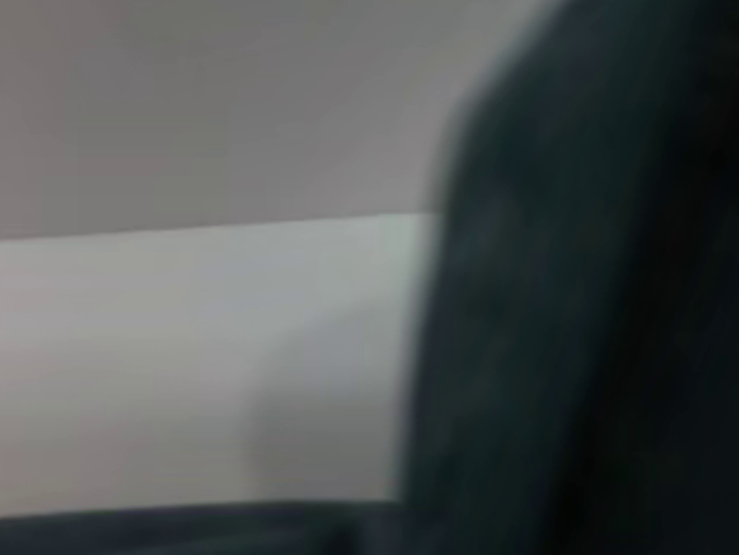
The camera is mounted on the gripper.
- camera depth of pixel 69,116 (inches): 14
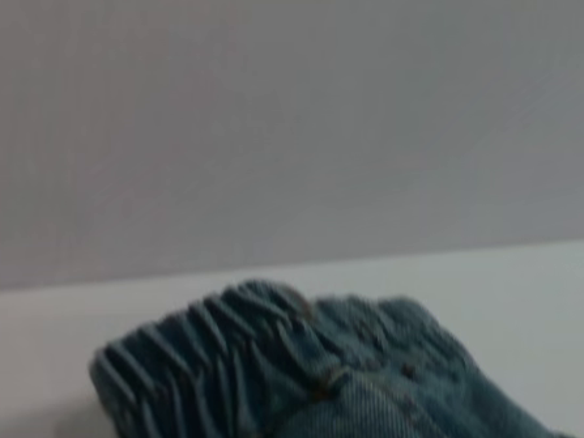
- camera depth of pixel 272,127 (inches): 13
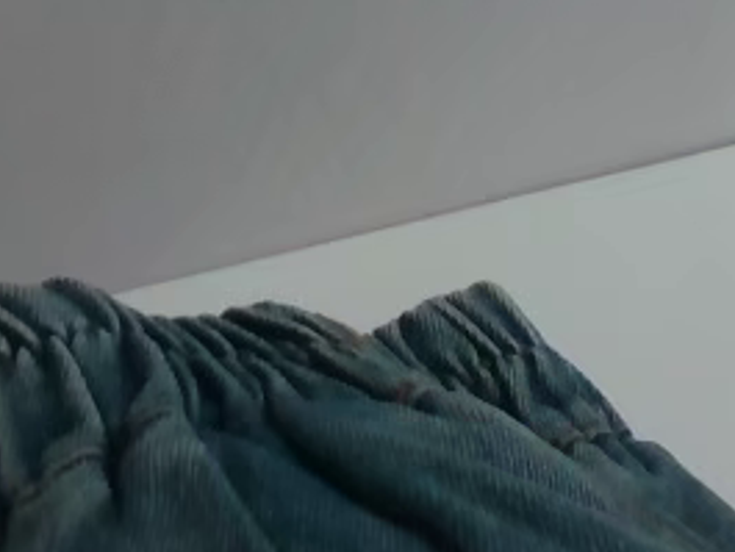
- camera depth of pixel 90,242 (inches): 14
